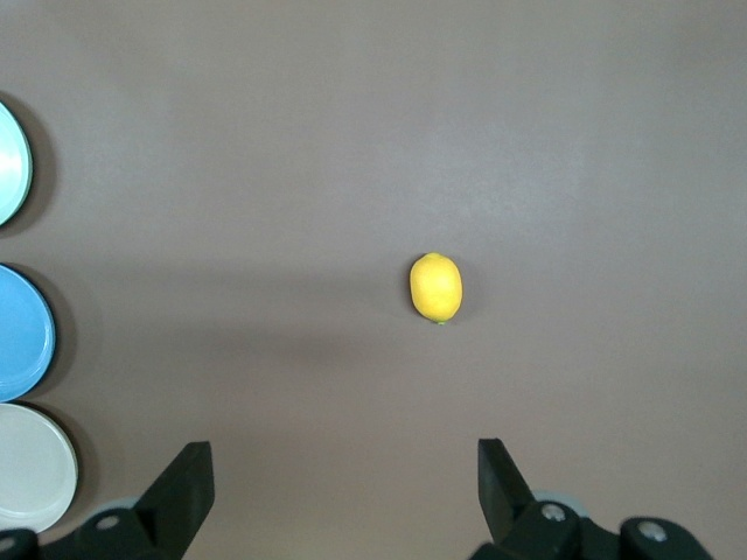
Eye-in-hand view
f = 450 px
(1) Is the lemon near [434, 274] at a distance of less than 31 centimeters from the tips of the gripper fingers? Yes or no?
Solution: no
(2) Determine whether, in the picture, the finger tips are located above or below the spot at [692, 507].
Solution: above
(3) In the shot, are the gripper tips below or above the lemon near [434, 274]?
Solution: below
